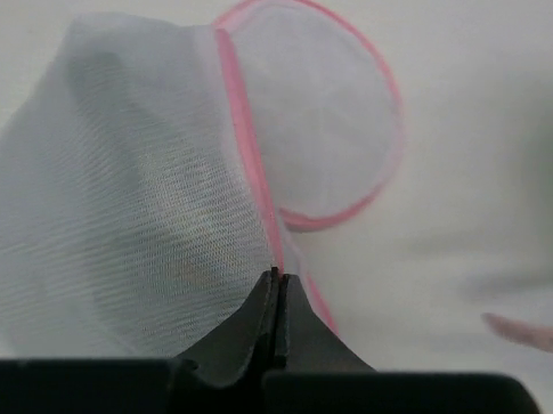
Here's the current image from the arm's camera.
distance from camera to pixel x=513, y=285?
approx. 35.3 cm
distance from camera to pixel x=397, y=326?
approx. 32.0 cm
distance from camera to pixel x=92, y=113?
approx. 26.6 cm
